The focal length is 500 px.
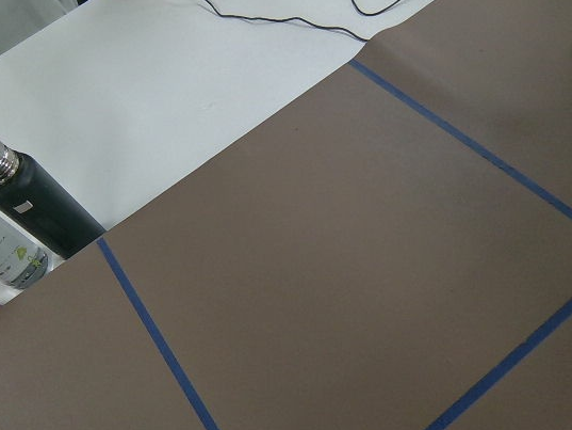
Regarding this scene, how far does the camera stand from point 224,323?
0.507 m

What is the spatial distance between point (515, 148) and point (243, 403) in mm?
393

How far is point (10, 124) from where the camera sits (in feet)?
3.041

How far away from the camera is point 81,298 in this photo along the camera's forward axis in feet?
1.836

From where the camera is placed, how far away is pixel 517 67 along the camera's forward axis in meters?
0.607

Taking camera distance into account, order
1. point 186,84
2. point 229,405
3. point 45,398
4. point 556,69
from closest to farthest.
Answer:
point 229,405 < point 45,398 < point 556,69 < point 186,84

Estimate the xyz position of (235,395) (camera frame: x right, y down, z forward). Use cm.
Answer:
(-4.8, 17.1, 46.5)

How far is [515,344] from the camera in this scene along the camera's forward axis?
438 mm

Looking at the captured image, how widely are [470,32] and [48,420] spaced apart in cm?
67.4

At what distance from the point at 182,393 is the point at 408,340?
8.77 inches

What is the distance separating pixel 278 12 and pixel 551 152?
58.9 cm

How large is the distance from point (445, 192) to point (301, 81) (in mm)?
379

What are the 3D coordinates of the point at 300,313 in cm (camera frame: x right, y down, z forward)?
(1.5, 9.9, 49.6)

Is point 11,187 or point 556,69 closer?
point 11,187

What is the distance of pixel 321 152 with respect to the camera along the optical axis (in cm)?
60.1

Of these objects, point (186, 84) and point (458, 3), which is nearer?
point (458, 3)

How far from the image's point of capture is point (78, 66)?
0.977 m

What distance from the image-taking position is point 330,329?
18.91 inches

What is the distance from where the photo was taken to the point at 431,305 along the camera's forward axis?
47.3 cm

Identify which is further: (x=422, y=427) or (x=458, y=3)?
(x=458, y=3)

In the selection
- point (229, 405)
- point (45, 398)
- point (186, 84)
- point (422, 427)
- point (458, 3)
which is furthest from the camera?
point (186, 84)

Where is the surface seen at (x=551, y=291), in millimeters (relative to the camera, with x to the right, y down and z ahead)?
(245, 71, 457)

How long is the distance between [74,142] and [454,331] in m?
0.703
